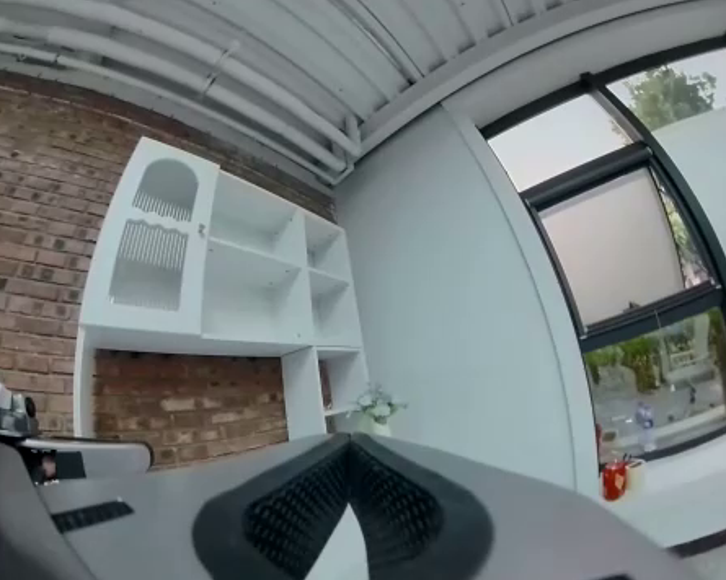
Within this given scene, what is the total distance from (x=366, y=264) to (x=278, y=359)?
2.607 ft

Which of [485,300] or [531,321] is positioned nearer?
[531,321]

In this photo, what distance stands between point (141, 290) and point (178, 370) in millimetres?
311

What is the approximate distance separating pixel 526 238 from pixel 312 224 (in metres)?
0.995

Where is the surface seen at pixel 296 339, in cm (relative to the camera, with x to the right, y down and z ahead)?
(-23.2, 17.1, 82.2)

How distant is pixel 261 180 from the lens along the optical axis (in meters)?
1.411

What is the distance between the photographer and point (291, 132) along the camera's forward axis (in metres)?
1.271

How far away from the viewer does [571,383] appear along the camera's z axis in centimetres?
76.6

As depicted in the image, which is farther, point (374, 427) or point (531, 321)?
point (531, 321)

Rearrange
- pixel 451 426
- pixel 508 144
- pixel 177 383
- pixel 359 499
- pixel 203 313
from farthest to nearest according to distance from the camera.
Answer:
pixel 508 144, pixel 451 426, pixel 203 313, pixel 177 383, pixel 359 499

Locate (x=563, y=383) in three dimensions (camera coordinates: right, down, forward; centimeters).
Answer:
(79.7, 35.1, 78.7)

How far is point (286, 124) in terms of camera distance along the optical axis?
1.235 metres

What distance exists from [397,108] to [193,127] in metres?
1.298

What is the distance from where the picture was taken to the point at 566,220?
3.727 feet

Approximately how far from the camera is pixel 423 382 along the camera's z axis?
1149mm

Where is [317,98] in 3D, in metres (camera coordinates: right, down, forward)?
(-0.291, -1.309, 1.451)

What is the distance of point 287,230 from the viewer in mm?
1108

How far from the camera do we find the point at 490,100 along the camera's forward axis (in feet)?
4.285

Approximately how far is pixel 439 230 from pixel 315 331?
84.1 centimetres

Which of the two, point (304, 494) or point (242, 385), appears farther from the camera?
point (242, 385)

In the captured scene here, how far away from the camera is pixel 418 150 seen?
4.909ft

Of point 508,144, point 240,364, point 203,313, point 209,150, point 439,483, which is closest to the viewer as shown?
point 439,483

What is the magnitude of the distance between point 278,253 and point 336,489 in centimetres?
112.8
